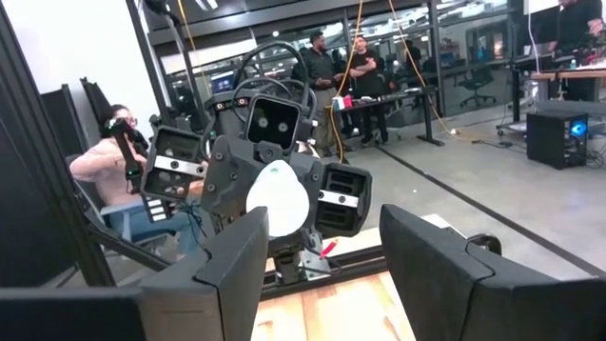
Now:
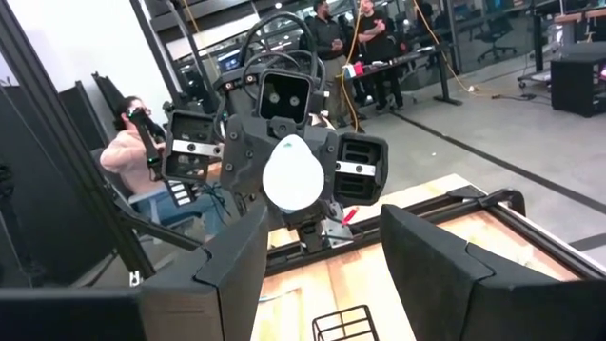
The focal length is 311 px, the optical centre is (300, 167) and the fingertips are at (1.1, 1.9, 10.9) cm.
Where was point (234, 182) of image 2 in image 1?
[215, 203]
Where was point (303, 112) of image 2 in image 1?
[290, 139]
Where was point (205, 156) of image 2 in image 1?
[187, 175]
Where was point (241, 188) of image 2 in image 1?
[221, 209]
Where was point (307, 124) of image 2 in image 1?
[294, 151]
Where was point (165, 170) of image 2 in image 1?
[143, 187]
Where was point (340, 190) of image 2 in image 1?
[321, 220]
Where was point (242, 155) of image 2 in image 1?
[225, 177]
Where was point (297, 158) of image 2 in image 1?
[282, 183]
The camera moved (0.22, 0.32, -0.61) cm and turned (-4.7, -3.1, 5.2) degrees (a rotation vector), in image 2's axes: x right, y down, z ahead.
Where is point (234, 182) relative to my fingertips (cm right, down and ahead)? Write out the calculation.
Match in image 1: (215, 203)
Lens distortion: small
Without the rotation = (215, 203) rotated by (4.7, 3.1, -5.2) degrees = (236, 184)
Parallax in x = 236 - 234 = 2 px, too small to triangulate
Depth by eye ≈ 24.3 cm
Right of the camera = (x - centre x) × depth / focal length = (234 - 300) × 24.3 / 311 = -5.2 cm
Down from the camera = (y - centre y) × depth / focal length = (182 - 167) × 24.3 / 311 = 1.2 cm
Offset = (right, down, depth) - fingertips = (-5.2, 1.2, 24.3) - (1.1, 1.9, 10.9) = (-6.3, -0.7, 13.4) cm
Between the fingers? no
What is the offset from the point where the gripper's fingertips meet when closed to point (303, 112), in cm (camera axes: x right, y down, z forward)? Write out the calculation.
Match in image 1: (290, 139)
Lens distortion: small
Without the rotation = (290, 139) rotated by (4.7, 3.1, -5.2) degrees = (303, 113)
Parallax in y = 113 - 112 = 1 px, too small to triangulate
Depth by eye ≈ 28.1 cm
Right of the camera = (x - centre x) × depth / focal length = (303 - 300) × 28.1 / 311 = 0.3 cm
Down from the camera = (y - centre y) × depth / focal length = (112 - 167) × 28.1 / 311 = -5.0 cm
Offset = (right, down, depth) - fingertips = (0.3, -5.0, 28.1) - (1.1, 1.9, 10.9) = (-0.8, -6.9, 17.2) cm
Between the fingers? no
